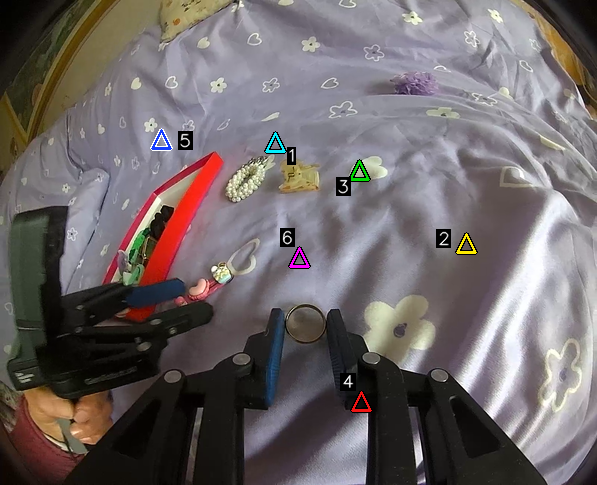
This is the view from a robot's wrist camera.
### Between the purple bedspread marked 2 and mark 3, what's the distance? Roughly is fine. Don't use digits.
twelve centimetres

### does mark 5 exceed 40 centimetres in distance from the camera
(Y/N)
Y

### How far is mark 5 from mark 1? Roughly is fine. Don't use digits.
forty-three centimetres

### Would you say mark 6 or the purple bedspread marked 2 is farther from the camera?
mark 6

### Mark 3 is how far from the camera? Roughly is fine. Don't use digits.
twenty centimetres

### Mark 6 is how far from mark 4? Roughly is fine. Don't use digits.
twelve centimetres

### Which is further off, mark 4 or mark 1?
mark 1

